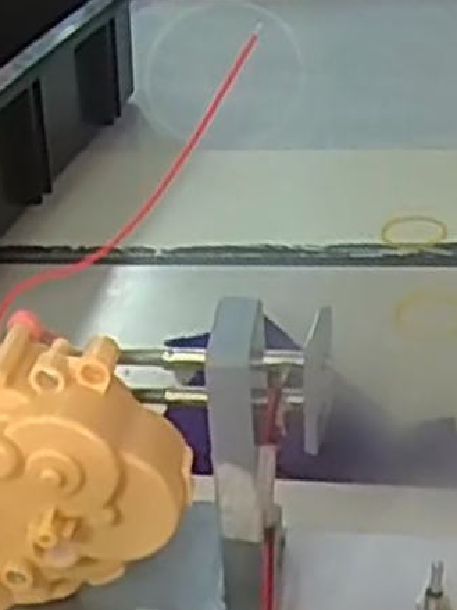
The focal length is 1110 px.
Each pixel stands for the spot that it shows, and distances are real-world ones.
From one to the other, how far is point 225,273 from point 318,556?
0.273 metres

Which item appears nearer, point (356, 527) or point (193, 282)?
point (356, 527)

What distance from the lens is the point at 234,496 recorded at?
26.7 centimetres

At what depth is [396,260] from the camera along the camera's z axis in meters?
0.576

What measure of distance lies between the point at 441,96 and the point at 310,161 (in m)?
0.160

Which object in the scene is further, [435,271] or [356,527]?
[435,271]

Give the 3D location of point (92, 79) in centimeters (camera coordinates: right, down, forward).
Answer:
(-8.9, -14.7, 71.8)

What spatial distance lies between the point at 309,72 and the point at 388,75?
0.201 ft

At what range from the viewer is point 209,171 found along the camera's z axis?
2.340ft

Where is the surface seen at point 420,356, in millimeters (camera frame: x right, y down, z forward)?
(83, 22, 489)

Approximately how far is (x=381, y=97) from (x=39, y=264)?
0.326 m

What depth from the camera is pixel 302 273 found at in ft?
1.864

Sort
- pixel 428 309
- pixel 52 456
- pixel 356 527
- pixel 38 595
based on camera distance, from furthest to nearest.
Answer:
pixel 428 309
pixel 356 527
pixel 38 595
pixel 52 456

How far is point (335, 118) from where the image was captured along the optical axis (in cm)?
77.6

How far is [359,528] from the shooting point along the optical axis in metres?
0.318

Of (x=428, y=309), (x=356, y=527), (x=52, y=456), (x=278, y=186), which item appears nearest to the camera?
(x=52, y=456)

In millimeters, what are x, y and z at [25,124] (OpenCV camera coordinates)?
(-111, -99, 602)

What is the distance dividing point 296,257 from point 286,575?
29.4cm

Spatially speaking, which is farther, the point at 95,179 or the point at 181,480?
the point at 95,179

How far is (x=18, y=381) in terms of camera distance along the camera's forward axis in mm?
248

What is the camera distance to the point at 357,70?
0.855 m

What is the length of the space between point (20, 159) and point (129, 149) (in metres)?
0.141

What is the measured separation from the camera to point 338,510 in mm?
322
